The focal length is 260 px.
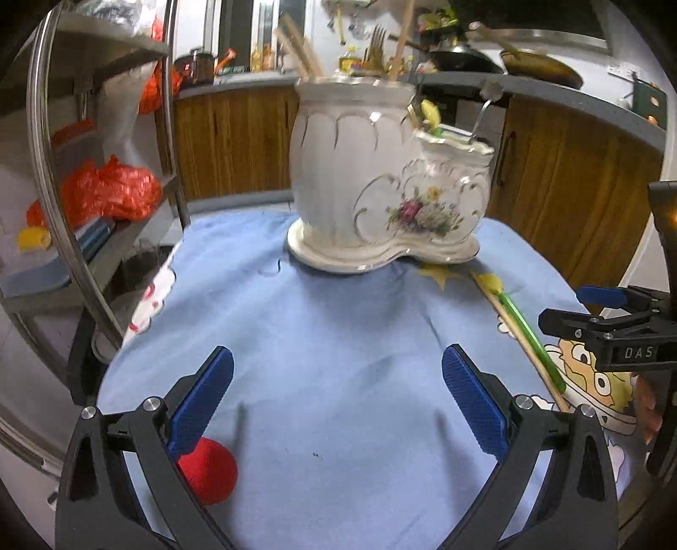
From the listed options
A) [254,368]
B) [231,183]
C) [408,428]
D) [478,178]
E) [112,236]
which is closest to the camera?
[408,428]

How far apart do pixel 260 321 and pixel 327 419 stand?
0.257 ft

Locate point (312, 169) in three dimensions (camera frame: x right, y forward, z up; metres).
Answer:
(-0.014, 0.153, 0.068)

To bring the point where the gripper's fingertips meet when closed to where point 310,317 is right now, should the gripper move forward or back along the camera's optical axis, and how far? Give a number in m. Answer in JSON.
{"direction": "forward", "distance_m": 0.042}

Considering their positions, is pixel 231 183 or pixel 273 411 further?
pixel 231 183

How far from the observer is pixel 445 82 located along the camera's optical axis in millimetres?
568

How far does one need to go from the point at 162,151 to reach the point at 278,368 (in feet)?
5.16

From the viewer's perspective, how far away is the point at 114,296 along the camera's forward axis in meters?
0.57

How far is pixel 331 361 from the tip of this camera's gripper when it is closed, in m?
0.02

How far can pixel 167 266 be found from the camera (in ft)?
0.64

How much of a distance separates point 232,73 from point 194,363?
208.0 centimetres

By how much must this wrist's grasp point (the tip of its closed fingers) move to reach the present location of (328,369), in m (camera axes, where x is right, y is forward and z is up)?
(-0.004, 0.012, -0.018)

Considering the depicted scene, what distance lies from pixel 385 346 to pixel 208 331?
0.373 ft

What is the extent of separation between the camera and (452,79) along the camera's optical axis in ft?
1.76

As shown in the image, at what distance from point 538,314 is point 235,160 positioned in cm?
151.6

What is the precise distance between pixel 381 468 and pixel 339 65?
2.06 m

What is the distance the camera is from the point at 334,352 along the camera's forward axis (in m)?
0.15

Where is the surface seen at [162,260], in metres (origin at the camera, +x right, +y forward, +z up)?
(-0.599, 0.758, 0.058)

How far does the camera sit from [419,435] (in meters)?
0.11

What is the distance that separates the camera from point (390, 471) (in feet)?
0.32

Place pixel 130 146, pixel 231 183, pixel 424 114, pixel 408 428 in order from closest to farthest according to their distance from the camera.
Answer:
pixel 408 428 → pixel 424 114 → pixel 130 146 → pixel 231 183

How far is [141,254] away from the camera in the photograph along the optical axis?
0.74 metres

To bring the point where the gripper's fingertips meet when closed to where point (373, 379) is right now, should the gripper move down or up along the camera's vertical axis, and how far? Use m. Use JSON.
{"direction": "down", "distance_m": 0.023}

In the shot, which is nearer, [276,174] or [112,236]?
[112,236]

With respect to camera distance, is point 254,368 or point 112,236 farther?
point 112,236

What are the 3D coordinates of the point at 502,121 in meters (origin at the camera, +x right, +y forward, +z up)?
(0.407, 0.452, 0.381)

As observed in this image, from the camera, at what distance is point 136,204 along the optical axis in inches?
15.57
